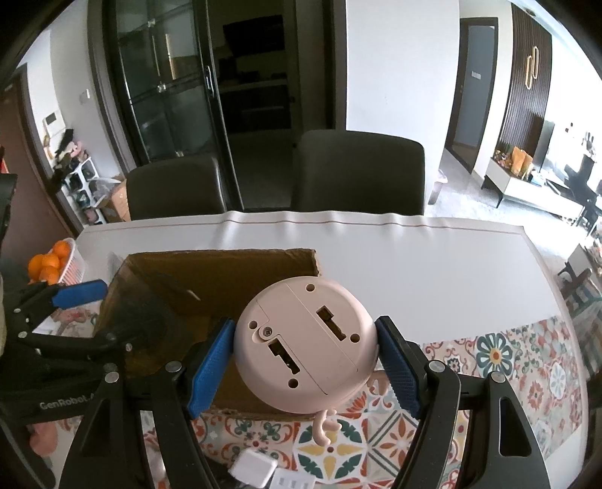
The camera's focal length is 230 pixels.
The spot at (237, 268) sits 23.5 centimetres from the camera.
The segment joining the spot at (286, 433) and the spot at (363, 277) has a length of 27.3 centimetres.
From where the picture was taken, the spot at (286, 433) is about 23.1 centimetres away.
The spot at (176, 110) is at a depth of 109.0 centimetres.
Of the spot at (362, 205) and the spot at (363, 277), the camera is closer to the spot at (363, 277).
